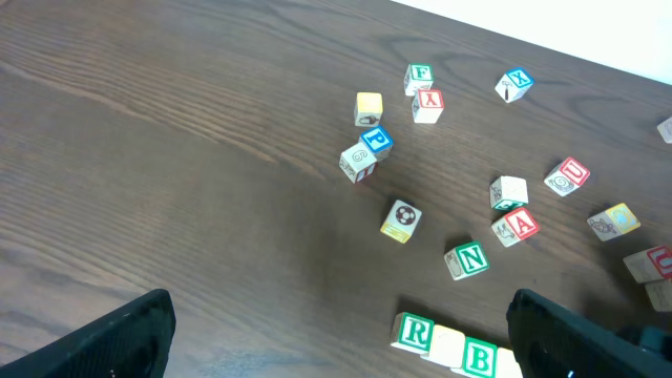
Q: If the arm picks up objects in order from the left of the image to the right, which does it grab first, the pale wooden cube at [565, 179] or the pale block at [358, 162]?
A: The pale block
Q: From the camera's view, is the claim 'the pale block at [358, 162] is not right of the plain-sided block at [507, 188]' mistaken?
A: No
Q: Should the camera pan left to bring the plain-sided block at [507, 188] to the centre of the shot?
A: No
